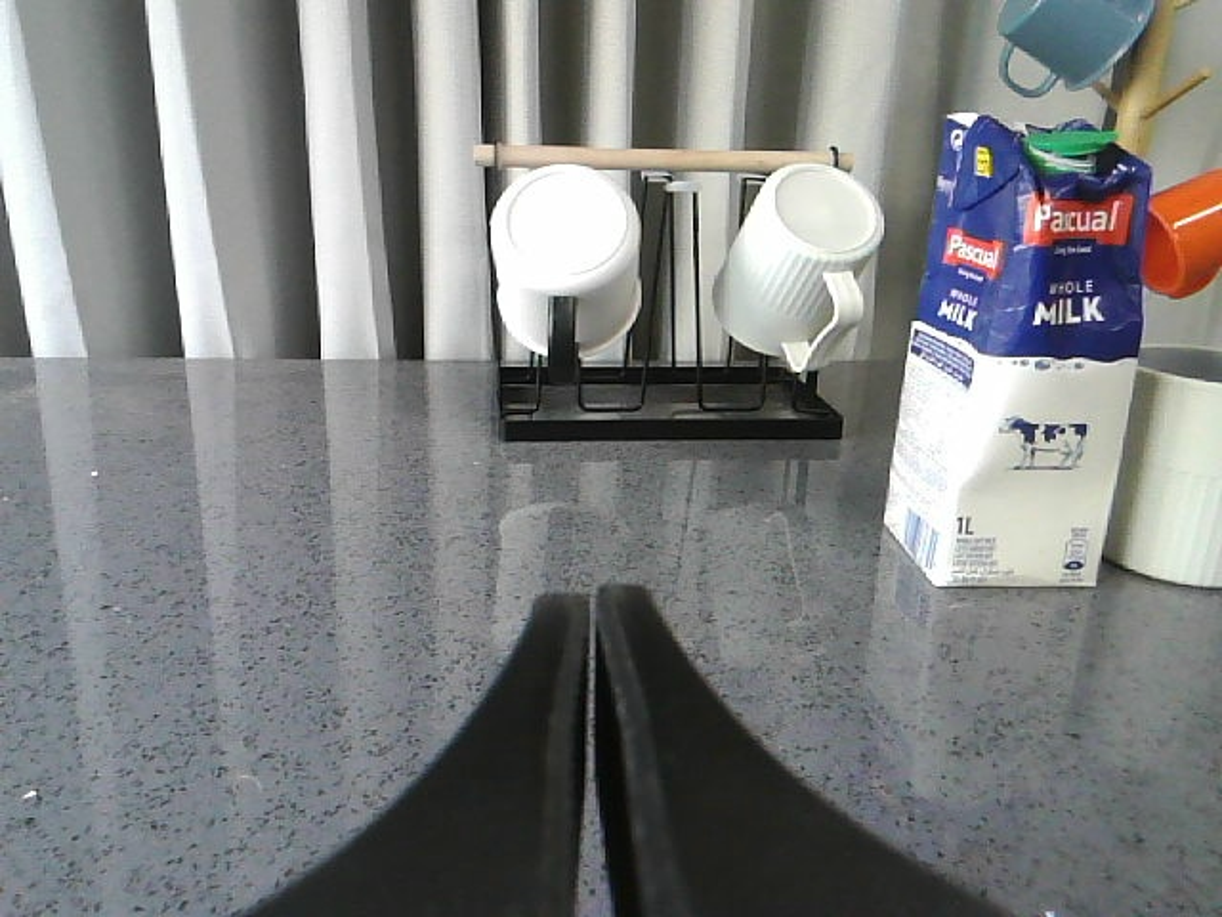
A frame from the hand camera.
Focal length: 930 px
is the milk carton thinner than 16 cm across Yes.
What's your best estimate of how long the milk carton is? Approximately 17.6 cm.
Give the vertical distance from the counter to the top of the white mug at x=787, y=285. It reaches 16.2 cm.
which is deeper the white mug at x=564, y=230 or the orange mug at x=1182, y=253 Farther: the orange mug
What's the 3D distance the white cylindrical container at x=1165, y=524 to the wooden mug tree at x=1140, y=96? That's roughly 35.8 cm.
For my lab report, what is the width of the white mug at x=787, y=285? Best guess: 8.4 cm.
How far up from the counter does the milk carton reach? It's 18.9 cm tall.
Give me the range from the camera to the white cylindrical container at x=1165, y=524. Its depth is about 42.1 cm.
